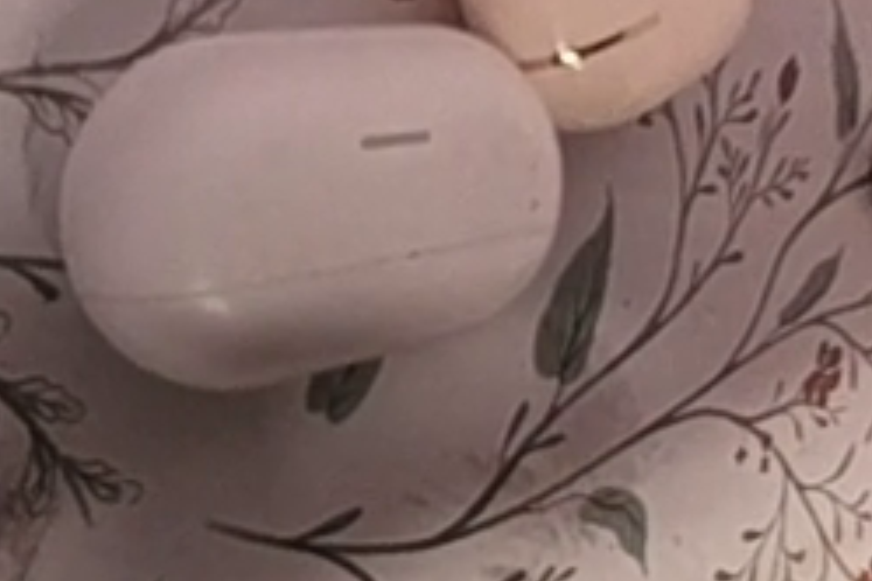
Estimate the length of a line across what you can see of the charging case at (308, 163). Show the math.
Real span ≈ 3.8 cm
Opposite edges: (298, 34), (324, 369)
Span in the image = √((324 - 298)² + (369 - 34)²) = 336 px
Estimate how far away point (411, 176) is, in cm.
13.0
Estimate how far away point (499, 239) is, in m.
0.140
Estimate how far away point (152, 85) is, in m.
0.118
